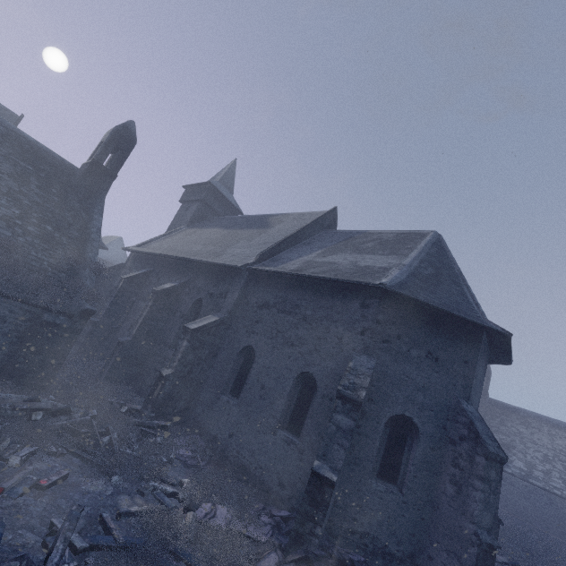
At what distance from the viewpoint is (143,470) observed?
758 centimetres

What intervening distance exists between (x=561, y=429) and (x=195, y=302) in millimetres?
36524

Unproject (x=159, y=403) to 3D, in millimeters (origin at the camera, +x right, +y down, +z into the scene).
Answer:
(-4479, 4384, 10417)

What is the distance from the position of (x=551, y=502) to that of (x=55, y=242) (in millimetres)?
37168

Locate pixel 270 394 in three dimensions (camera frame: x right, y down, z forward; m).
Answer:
(-0.44, 3.78, 9.72)

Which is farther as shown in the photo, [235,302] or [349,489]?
[235,302]

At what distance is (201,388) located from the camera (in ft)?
38.1

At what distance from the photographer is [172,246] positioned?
1917cm

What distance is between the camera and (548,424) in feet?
93.1

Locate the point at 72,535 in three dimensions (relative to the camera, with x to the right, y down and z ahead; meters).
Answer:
(-3.55, 4.28, 4.83)

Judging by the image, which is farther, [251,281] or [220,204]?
[220,204]

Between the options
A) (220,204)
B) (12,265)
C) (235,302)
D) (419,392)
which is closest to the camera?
(419,392)

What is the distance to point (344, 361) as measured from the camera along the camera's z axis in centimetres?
874

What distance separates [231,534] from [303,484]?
2290 millimetres

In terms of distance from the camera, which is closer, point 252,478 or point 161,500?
point 161,500

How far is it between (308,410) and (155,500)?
454 cm

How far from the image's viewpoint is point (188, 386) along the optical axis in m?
11.2

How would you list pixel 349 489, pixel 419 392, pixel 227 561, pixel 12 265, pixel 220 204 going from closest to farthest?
pixel 227 561 < pixel 349 489 < pixel 419 392 < pixel 12 265 < pixel 220 204

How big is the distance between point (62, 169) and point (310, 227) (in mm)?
12539

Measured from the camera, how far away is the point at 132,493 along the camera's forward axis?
6631 millimetres

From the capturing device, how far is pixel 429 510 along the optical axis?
24.9ft

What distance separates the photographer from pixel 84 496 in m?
5.97

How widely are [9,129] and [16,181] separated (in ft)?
11.4
